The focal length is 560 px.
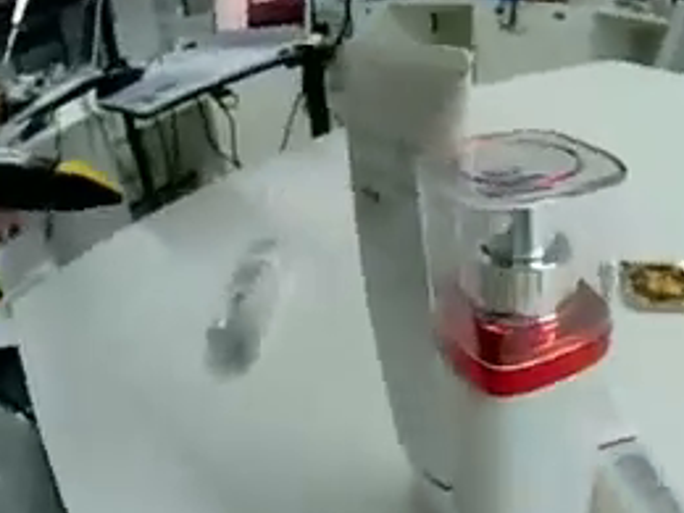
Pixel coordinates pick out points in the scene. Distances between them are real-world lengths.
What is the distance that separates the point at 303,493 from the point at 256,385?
0.306 ft

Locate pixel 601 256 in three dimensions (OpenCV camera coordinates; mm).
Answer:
(189, -5, 382)

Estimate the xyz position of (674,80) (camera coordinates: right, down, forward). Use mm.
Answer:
(604, -387, 918)

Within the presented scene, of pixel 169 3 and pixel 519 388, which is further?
pixel 169 3

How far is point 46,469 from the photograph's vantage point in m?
0.33

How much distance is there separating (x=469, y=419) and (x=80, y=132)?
6.307 feet

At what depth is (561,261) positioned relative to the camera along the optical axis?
0.11m

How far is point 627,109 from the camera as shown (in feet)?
2.39

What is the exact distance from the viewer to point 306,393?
0.32 m

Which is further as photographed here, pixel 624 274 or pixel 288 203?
pixel 288 203

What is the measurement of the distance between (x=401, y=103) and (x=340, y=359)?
0.723 feet

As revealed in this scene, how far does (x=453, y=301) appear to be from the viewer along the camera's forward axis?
12.6 cm

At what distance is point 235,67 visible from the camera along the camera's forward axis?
0.71 m

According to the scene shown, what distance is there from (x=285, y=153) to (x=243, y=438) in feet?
1.63

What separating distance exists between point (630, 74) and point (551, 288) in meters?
1.04

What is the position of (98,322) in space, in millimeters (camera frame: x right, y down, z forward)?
(-219, 43, 461)

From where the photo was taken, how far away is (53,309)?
0.52m

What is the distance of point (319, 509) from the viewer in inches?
9.55

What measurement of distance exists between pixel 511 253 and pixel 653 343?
23.5 cm

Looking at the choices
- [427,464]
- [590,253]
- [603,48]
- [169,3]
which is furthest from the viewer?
[169,3]

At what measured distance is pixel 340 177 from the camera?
611 millimetres

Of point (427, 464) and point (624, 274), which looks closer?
point (427, 464)

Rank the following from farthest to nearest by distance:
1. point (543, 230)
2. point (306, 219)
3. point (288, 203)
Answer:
point (288, 203) > point (306, 219) > point (543, 230)
